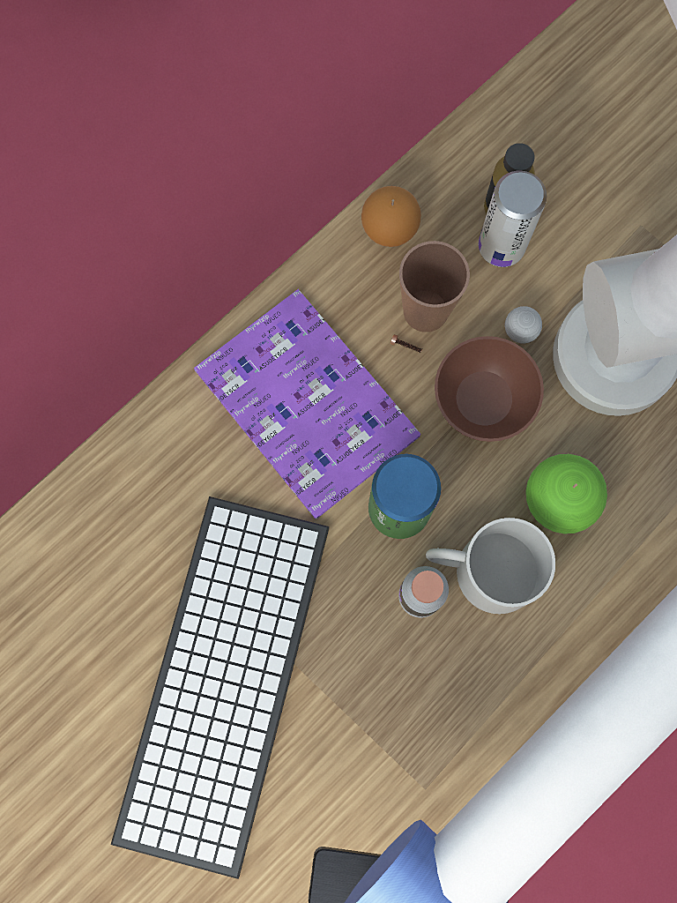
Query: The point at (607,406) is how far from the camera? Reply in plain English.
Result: It's roughly 1187mm from the lens.
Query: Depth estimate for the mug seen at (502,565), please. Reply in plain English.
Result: About 1177mm from the camera.
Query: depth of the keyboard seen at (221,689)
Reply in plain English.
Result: Roughly 1140mm from the viewpoint.
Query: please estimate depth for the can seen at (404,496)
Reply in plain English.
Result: Approximately 1073mm.
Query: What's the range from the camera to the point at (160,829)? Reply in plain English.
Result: The point at (160,829) sits about 1111mm away.
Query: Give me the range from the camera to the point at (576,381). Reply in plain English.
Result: 1189mm, roughly.
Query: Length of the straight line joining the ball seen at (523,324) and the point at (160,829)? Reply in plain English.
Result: The distance is about 632mm.
